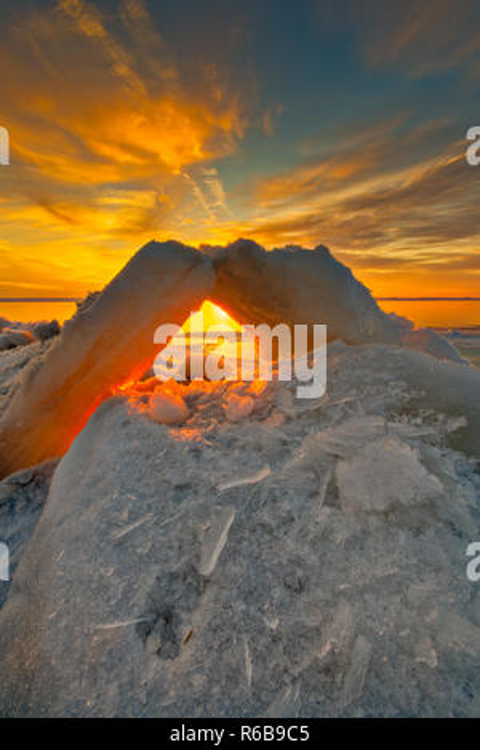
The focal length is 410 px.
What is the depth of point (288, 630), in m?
0.76
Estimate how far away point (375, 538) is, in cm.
83.9
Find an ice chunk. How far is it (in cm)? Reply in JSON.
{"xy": [384, 478], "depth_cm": 91.0}
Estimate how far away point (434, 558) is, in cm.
80.3
